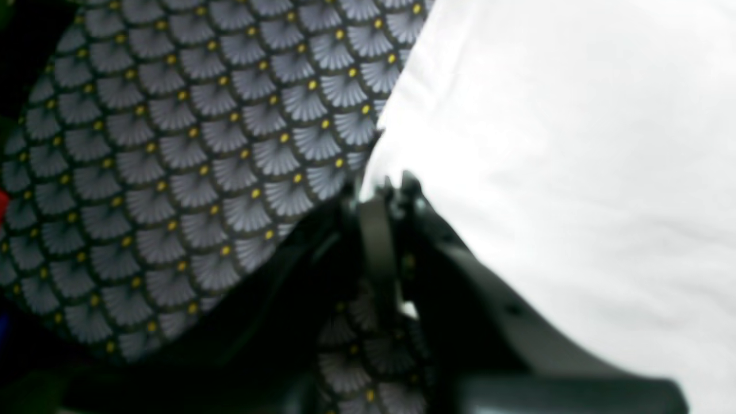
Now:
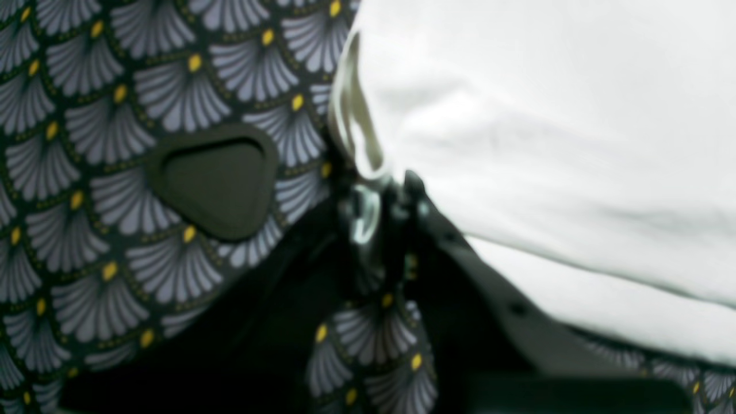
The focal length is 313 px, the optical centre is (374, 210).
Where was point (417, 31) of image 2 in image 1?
[469, 25]
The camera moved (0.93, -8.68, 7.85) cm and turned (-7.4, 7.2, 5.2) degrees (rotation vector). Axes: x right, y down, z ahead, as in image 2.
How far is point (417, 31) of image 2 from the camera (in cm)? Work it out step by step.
In image 1: (469, 25)
Lens distortion: small
Without the rotation = (469, 25) rotated by (7.4, -7.2, -5.2) degrees = (414, -35)
Parallax in y = -35 - 31 = -66 px
Pixels from centre = -35 - 210 = -245 px
Depth = (focal length * move down - pixels from centre * move ahead) / parallax = (313 * (-8.68) - (-245) * 7.85) / (-66) = (-2716.84 - (-1923.25)) / (-66) = -793.59 / (-66) = 12.0 cm
